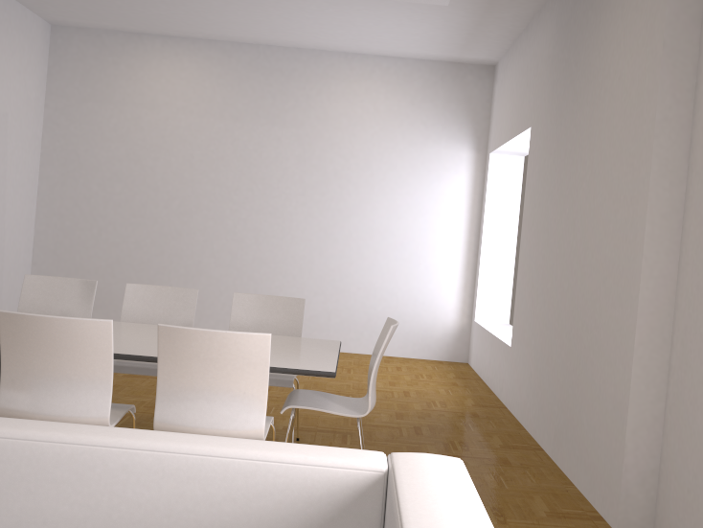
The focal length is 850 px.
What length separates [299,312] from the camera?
18.2 feet

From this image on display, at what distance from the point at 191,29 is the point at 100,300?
3291mm

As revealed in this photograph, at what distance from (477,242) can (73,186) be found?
15.6 ft

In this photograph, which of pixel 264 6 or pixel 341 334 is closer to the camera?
pixel 264 6

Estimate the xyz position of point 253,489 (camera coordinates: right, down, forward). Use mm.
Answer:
(-218, 500, 1900)

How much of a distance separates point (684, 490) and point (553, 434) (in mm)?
1801

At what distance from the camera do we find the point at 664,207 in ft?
13.7

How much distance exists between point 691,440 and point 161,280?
7.23m

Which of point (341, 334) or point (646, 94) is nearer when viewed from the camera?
point (646, 94)

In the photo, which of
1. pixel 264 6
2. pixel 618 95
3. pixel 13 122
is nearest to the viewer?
pixel 618 95

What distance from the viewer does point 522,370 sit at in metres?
6.84

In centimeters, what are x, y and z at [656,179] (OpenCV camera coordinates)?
(151, -42, 417)

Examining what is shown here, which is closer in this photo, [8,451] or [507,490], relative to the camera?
[8,451]

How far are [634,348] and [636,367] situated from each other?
0.10m

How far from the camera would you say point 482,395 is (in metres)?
7.88

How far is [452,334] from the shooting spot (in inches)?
393

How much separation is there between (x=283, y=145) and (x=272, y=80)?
76 centimetres

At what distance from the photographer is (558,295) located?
5838 millimetres

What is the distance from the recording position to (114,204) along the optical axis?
997 cm

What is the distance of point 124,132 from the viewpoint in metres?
9.94

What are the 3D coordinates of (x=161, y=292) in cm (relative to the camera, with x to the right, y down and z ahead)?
(-125, 19, 561)

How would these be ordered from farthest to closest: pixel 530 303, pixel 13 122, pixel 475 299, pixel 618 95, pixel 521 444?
1. pixel 475 299
2. pixel 13 122
3. pixel 530 303
4. pixel 521 444
5. pixel 618 95

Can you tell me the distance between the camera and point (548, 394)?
5.90 metres
